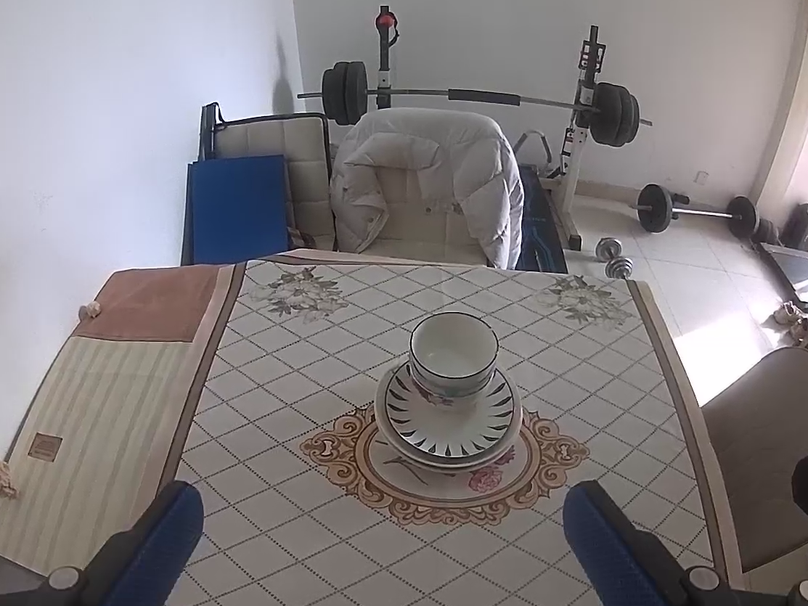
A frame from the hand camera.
### How far apart are the white jacket seen at (459,157) and the small plain white bowl seen at (451,347) in real space, point to point? Use centimeters. Return JSON.
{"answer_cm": 83.7}

### Find the true width of the small plain white bowl. Use centimeters. Return JSON.
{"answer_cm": 11.0}

### Which of the white jacket and the small plain white bowl is the camera farther from? Return JSON.
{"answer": "white jacket"}

